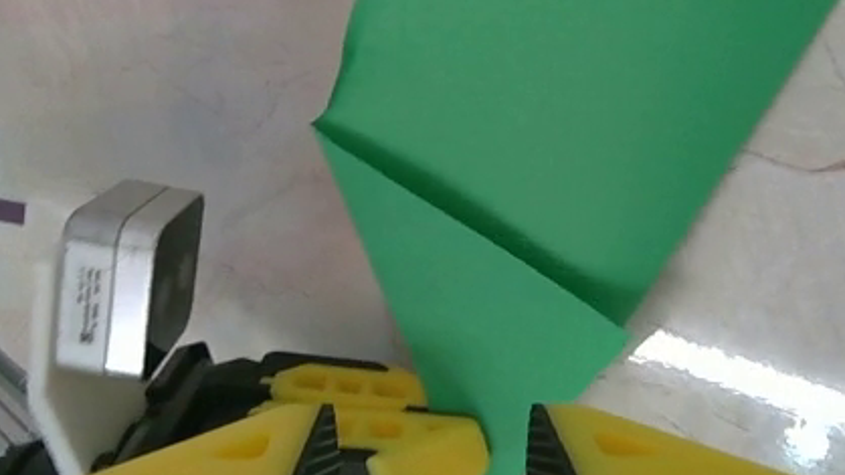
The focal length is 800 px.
Horizontal alignment with the paper seen at (587, 9) requires moving which way, left or right? Answer: Right.
For the paper seen at (587, 9), give the up-or-down offset from the gripper's boresight in the wrist image. Answer: Up 1.9cm.
If the hand keeps moving straight where it points, how far until the fingertips are level with the paper seen at (587, 9)? Answer: 11.3cm.
